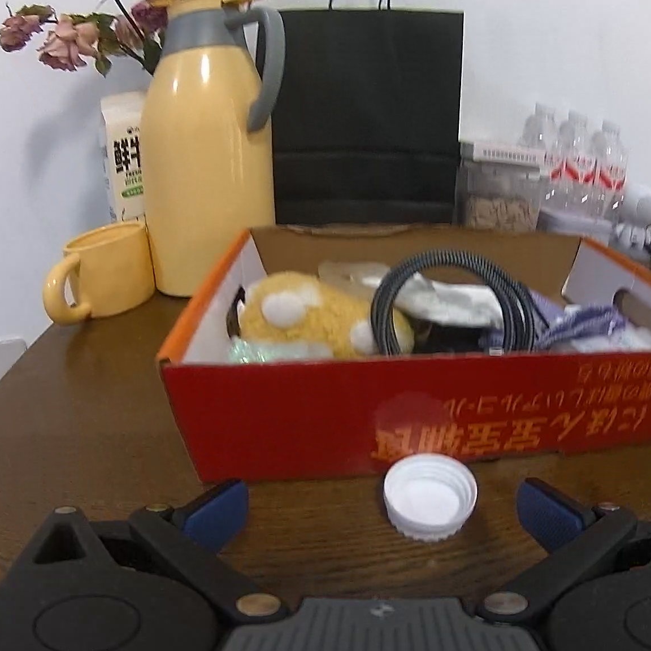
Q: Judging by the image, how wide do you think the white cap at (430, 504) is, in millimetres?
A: 41
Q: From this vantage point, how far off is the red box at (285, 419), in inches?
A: 6.8
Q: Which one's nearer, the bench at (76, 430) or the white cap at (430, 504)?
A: white cap
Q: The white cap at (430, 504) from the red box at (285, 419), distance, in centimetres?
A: 7.1
